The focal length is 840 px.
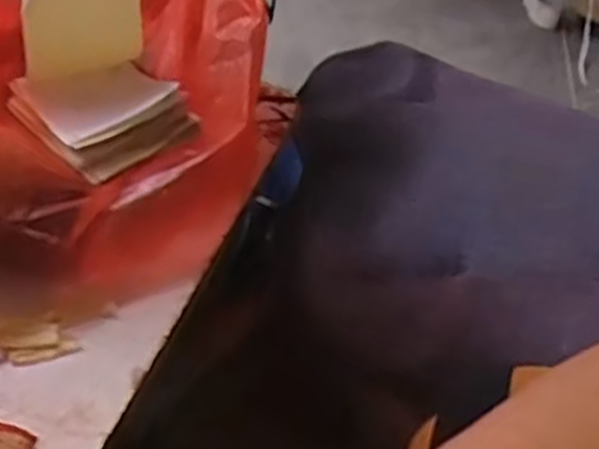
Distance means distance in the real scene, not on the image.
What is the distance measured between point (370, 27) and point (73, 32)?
106.2cm

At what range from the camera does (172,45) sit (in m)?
0.47

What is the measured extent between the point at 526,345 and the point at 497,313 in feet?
0.12

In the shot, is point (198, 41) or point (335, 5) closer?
point (198, 41)

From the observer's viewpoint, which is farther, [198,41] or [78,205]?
[198,41]

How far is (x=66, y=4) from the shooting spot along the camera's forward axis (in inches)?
16.66

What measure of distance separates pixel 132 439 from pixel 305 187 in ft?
0.77

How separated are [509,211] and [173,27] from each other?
32.3 centimetres

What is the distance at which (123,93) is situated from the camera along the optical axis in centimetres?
47.0

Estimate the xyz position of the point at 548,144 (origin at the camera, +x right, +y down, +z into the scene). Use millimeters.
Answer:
(219, -71, 744)

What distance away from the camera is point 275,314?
2.048 ft

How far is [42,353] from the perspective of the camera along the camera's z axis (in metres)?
0.38

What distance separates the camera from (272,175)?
64.4 centimetres

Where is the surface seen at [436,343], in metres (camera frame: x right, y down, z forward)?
(0.094, 0.080, 0.588)

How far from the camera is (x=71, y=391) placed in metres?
0.37

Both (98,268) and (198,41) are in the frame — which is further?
(198,41)

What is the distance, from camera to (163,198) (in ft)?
1.36

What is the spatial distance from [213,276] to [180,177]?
0.700ft

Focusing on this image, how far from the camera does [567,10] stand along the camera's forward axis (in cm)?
143.6

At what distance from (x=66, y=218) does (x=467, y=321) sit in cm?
29.6

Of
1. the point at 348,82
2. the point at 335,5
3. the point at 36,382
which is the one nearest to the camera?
the point at 36,382

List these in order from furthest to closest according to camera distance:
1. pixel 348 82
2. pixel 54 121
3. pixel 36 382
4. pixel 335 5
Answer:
1. pixel 335 5
2. pixel 348 82
3. pixel 54 121
4. pixel 36 382

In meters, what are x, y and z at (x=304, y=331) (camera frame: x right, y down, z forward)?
(0.003, 0.077, 0.618)
